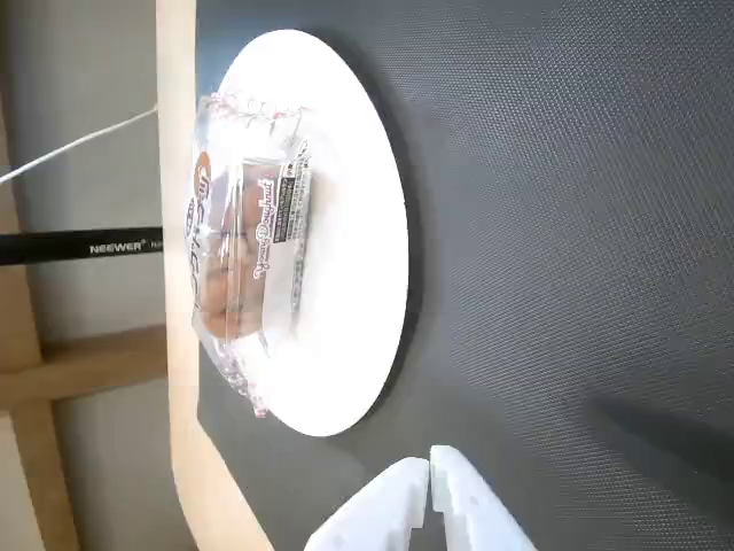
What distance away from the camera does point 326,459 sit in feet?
0.766

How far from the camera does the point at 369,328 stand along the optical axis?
0.639 ft

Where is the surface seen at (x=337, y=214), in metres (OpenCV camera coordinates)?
(-0.024, -0.018, 0.197)

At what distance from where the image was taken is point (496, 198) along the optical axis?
0.499 ft

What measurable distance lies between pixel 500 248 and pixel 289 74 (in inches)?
3.94

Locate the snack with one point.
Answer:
(247, 247)

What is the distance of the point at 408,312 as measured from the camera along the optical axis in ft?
0.599

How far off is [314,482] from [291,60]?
0.539 ft

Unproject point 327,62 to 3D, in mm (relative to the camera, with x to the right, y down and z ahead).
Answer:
(-27, -65, 185)

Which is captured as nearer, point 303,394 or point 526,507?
point 526,507

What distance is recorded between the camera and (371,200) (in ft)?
0.602

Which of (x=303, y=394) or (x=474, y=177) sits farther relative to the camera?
(x=303, y=394)

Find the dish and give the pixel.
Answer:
[356,286]

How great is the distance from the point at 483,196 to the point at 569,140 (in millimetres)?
29

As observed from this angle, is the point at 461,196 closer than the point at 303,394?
Yes

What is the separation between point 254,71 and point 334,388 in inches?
4.65

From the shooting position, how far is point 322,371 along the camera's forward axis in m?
0.218

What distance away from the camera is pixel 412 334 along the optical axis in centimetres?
18.3

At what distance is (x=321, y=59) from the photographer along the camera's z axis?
0.187 m
